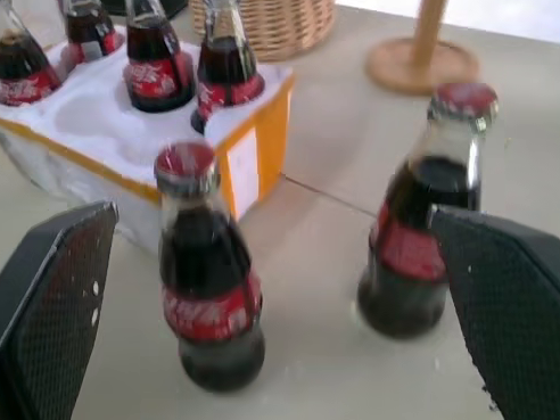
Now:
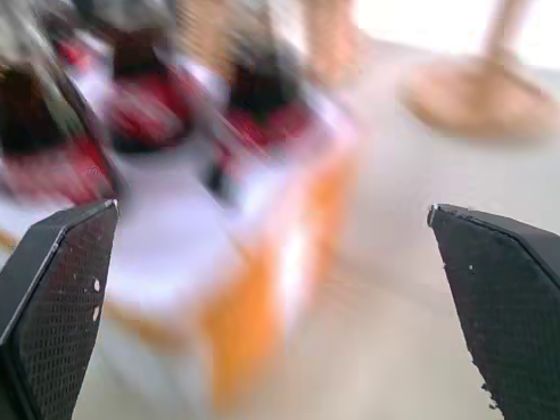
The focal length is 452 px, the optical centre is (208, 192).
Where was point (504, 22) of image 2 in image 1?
[434, 3]
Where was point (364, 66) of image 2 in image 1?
[339, 35]
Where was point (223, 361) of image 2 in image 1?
hidden
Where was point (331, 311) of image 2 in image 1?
[276, 211]
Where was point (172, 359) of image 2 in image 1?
[162, 214]
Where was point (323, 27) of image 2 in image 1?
[299, 5]
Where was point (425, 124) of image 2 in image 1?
[374, 84]
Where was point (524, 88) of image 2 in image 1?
[462, 54]
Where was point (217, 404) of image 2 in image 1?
hidden
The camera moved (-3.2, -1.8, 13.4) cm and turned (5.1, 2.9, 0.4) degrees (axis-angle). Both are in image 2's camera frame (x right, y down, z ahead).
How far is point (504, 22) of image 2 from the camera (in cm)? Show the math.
In image 1: (434, 3)
Lens distortion: small
Without the rotation = (434, 3) rotated by (-5.1, -2.9, -0.4) degrees = (398, 51)
Disparity in x = 398 − 504 = -106 px
Pixels from centre = 398 − 208 = 190 px
Depth = (focal length × move right − pixels from centre × move ahead) ÷ disparity = (452 × (-3.2) − 190 × 13.4) ÷ (-106) = (-1446.4 − 2546) ÷ (-106) = -3992.4 ÷ (-106) = 37.7 cm
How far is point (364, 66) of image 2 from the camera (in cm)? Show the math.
In image 1: (339, 35)
Lens distortion: small
Without the rotation = (339, 35) rotated by (-5.1, -2.9, -0.4) degrees = (311, 80)
Disparity in x = 311 − 364 = -53 px
Pixels from centre = 311 − 208 = 103 px
Depth = (focal length × move right − pixels from centre × move ahead) ÷ disparity = (452 × (-3.2) − 103 × 13.4) ÷ (-53) = (-1446.4 − 1380.2) ÷ (-53) = -2826.6 ÷ (-53) = 53.3 cm
